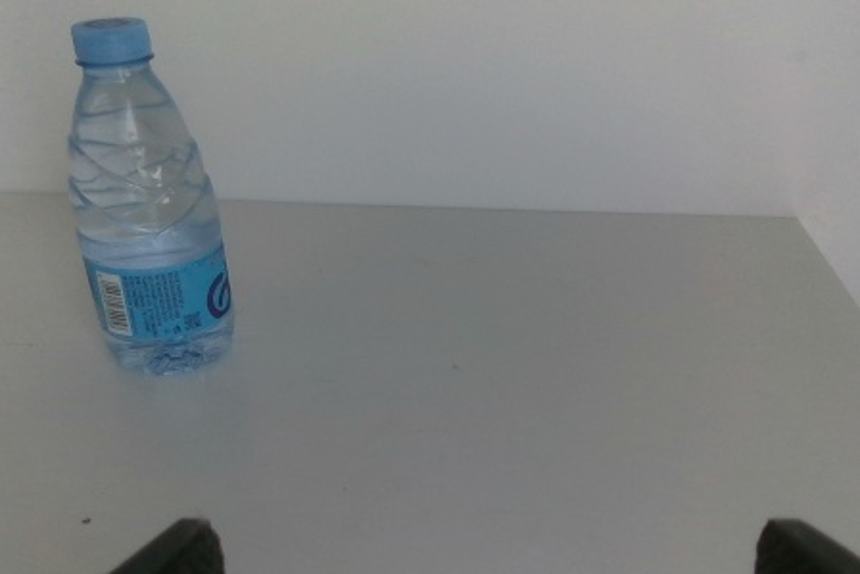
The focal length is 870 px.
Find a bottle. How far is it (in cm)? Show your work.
Pixel: (141, 183)
Endpoints: (74, 209), (210, 181)
Apparent size = sqrt((210 - 74)^2 + (209 - 181)^2) = 139 px
True size: about 6.2 cm
Depth = focal length * true size / apparent size = 870 * 6.2 / 139 = 38.8 cm
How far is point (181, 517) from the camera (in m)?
0.343
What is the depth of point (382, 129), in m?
0.609
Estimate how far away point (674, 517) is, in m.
0.345
